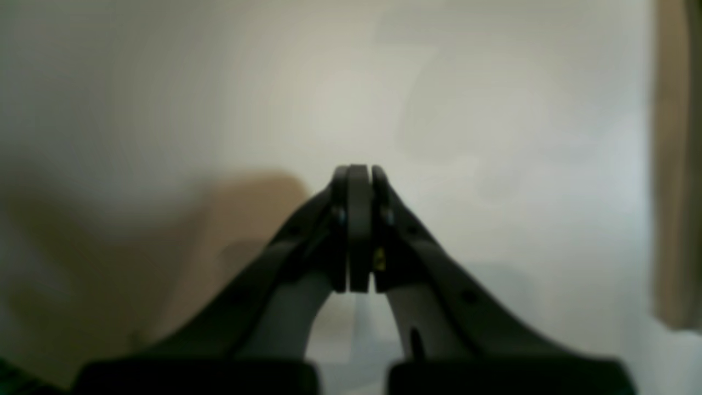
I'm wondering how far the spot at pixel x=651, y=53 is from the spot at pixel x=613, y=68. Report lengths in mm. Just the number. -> 16
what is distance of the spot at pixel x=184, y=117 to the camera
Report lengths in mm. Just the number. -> 173
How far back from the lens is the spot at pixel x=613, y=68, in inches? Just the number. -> 5.5
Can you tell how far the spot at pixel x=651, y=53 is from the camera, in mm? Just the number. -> 134
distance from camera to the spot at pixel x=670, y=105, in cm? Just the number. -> 13.4
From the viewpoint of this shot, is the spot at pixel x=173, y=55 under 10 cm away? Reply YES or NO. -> NO.
